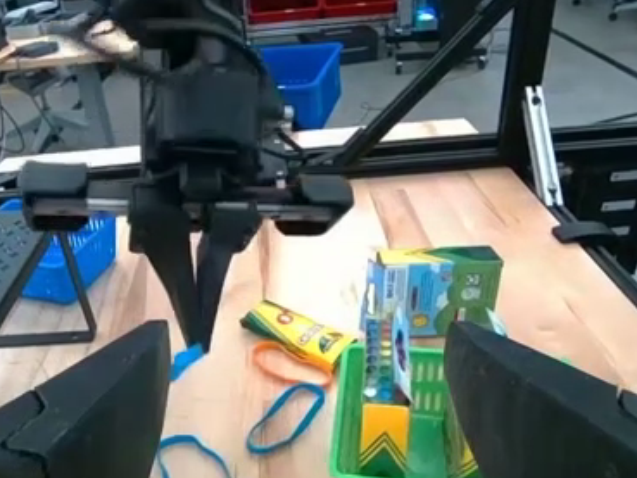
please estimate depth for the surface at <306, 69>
2087 mm

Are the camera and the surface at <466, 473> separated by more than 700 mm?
no

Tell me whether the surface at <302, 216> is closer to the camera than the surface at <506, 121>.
yes

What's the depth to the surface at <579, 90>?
3302 mm

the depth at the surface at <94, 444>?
67 mm

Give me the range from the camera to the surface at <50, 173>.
271 mm

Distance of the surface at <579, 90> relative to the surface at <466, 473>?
3408 mm

